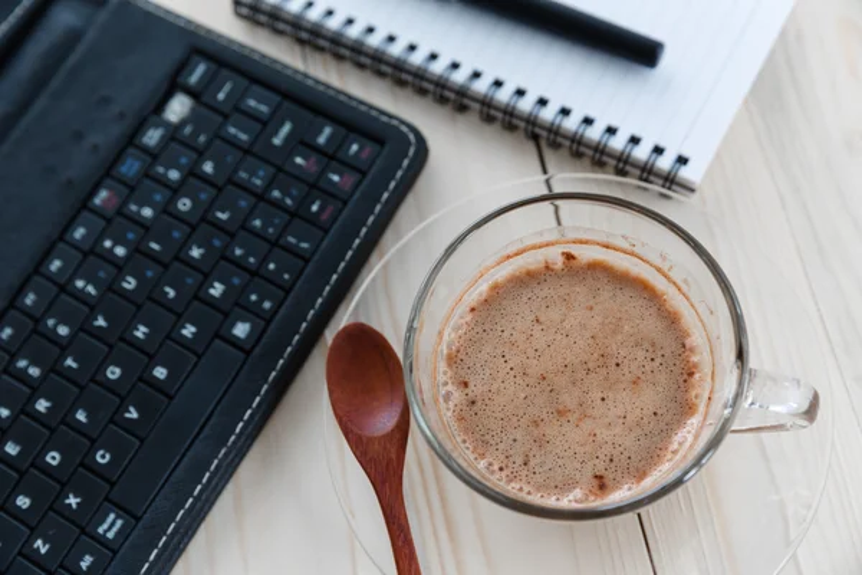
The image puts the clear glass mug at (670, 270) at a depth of 42.5 cm.
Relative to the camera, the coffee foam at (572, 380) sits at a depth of 41.5 cm.
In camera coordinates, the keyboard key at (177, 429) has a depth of 42.2 cm.
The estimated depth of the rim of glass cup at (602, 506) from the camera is 37.3 cm.
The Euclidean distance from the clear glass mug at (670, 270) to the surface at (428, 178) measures 8.2 cm.
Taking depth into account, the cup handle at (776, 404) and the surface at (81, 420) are 19.1 cm apart.
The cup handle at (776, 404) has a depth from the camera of 40.1 cm.
